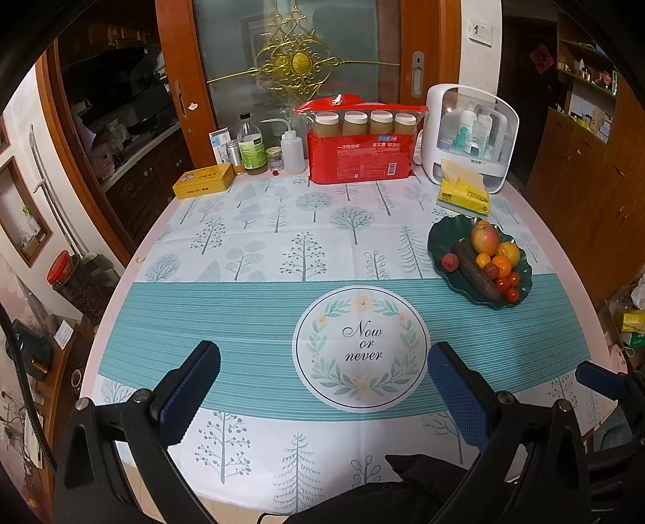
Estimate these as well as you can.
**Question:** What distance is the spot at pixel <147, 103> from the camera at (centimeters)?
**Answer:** 142.0cm or so.

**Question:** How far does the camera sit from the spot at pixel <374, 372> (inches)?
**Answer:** I'd say 12.5in.

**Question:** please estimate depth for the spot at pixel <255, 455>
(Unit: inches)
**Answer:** Maybe 9.8in.

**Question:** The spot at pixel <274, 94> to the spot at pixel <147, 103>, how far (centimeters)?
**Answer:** Close to 190.5cm.

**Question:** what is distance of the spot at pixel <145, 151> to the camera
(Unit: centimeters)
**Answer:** About 122.3cm.

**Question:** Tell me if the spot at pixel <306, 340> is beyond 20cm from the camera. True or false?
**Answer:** true

